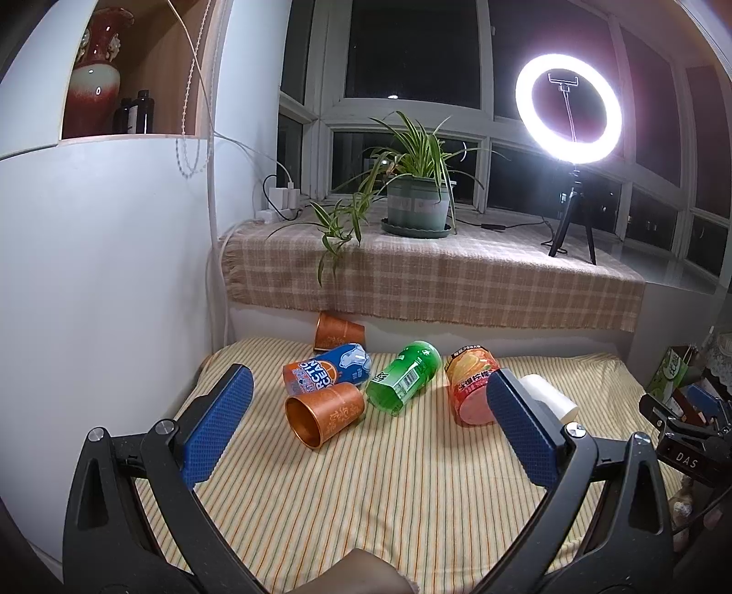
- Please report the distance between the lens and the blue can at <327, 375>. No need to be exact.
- 0.37 metres
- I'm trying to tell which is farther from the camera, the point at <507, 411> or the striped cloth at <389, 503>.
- the striped cloth at <389, 503>
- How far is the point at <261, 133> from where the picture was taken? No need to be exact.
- 0.59 metres
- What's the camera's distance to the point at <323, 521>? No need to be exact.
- 0.22 metres
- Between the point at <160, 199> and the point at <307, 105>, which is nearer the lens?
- the point at <160, 199>
